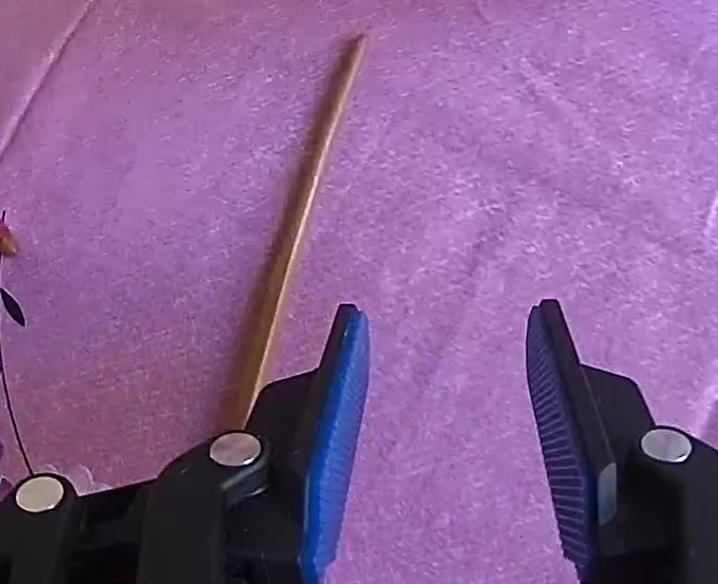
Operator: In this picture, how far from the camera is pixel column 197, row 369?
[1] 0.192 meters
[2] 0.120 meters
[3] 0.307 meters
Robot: 1
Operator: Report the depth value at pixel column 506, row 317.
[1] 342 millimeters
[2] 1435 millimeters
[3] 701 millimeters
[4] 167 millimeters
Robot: 4
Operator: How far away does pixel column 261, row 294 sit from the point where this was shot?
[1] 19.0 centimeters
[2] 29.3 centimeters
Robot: 1
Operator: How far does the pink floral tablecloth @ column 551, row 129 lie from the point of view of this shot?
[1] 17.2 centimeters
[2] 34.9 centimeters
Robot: 1
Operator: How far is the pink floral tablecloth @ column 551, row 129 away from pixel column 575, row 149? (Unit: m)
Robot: 0.009 meters
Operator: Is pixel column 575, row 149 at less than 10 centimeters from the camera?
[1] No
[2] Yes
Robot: 1
